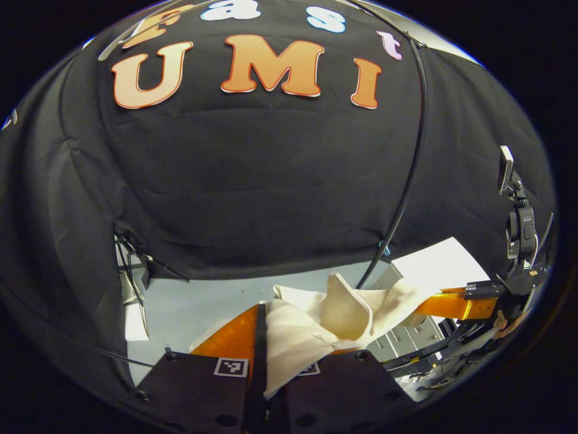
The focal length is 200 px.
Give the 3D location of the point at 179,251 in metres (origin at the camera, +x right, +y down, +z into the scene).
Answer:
(-0.561, 0.201, 0.865)

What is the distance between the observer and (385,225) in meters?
0.99

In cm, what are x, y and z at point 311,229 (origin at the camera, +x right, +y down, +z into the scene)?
(11.7, 7.5, 98.6)

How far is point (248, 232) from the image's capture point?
2.958 ft

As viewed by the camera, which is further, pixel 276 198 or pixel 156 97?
pixel 276 198

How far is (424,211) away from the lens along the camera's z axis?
3.113 ft

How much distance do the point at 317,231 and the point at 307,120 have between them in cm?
61.9

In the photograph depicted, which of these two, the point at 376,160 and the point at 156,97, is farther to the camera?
the point at 376,160

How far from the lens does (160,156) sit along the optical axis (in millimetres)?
547

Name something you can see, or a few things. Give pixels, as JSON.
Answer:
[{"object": "cream garment", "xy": [331, 313]}, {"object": "stand", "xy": [519, 205]}, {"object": "cloth", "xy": [390, 311]}]

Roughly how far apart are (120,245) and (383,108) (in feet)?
4.60

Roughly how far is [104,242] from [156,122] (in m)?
0.64

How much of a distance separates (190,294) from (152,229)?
0.45m

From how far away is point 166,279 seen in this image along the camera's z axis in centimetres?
91.8

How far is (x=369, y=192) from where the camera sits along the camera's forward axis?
33.71 inches

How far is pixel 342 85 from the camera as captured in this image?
0.54 meters

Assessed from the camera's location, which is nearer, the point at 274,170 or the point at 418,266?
the point at 418,266

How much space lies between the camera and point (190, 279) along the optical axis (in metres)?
0.94
